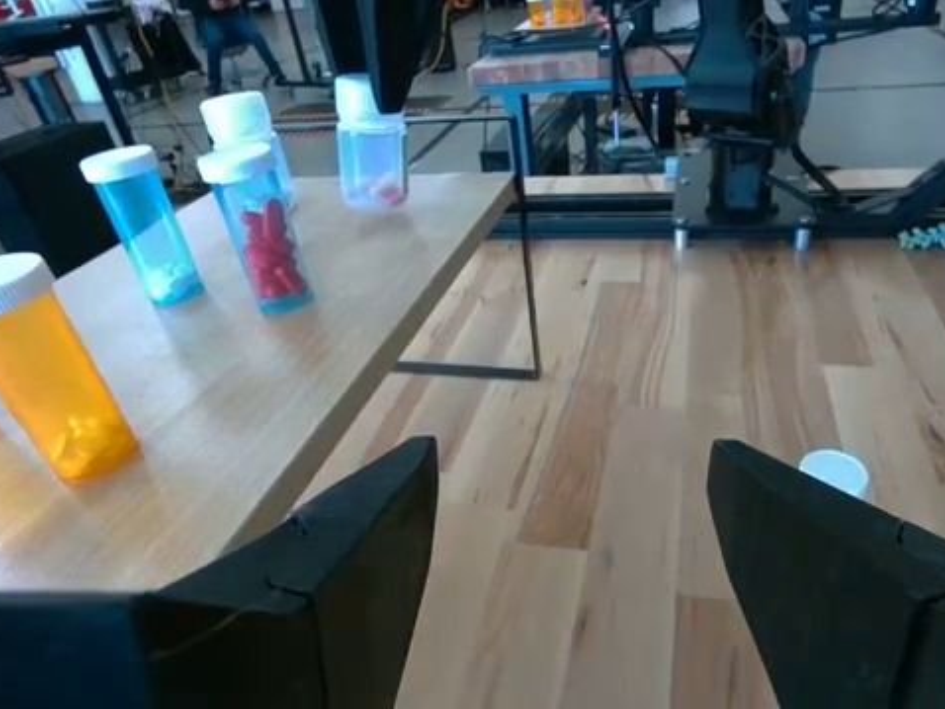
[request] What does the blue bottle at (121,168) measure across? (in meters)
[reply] Best guess: 0.024 m.
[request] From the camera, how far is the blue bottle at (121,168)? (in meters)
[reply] Approximately 0.250 m.
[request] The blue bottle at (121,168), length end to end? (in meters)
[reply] 0.065 m.
